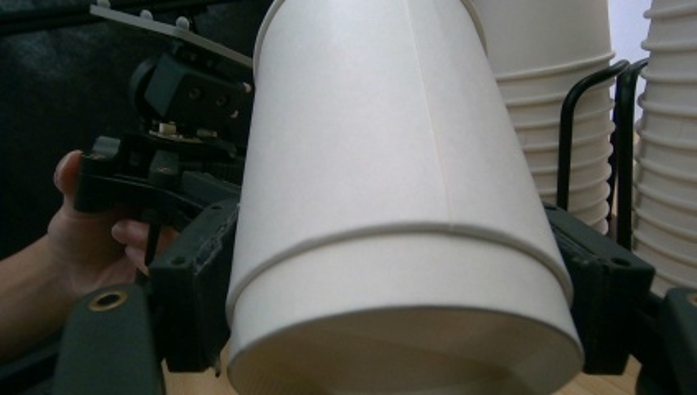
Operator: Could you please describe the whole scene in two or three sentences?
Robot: A white paper cup is held between two dark gripper jaws close to the camera. Behind it on the right are stacks of similar white cups beside a black wire frame. On the left, a person's hand is holding a dark mechanical device.
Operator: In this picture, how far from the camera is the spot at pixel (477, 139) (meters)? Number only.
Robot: 0.06
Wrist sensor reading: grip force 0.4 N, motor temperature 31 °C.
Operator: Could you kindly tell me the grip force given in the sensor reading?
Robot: The grip force is 0.4 N.
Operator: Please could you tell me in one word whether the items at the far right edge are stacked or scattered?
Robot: Stacked
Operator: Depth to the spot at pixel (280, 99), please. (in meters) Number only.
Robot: 0.08
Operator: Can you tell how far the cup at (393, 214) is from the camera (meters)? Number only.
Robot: 0.05
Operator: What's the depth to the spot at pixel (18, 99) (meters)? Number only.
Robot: 0.83
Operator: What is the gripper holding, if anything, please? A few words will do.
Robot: A white paper cup
